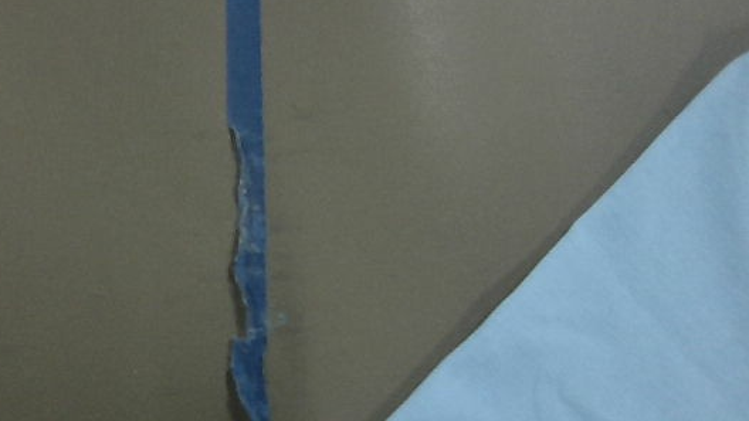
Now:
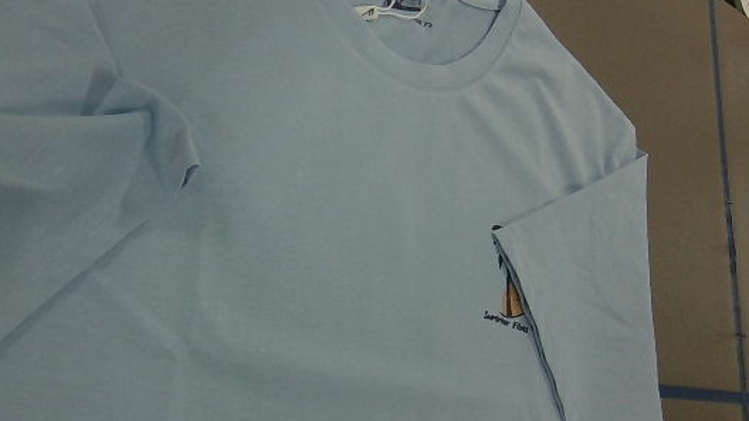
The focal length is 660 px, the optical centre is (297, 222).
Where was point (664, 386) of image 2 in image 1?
out of view
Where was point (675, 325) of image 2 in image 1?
out of view
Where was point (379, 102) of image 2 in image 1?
out of view
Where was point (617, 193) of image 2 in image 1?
out of view
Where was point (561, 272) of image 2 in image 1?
out of view
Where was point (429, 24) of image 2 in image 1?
out of view
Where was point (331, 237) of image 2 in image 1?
out of view
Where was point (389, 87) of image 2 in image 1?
out of view
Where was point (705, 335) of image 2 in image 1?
out of view
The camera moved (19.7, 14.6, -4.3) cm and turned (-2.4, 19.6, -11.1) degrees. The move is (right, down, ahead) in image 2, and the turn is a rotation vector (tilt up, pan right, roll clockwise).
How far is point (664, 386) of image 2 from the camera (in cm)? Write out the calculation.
Same point in image 1: out of view, so can't triangulate
Depth by eye ≈ 50.7 cm
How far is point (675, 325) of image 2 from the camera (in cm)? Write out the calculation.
Same point in image 1: out of view, so can't triangulate
Depth by eye ≈ 53.0 cm
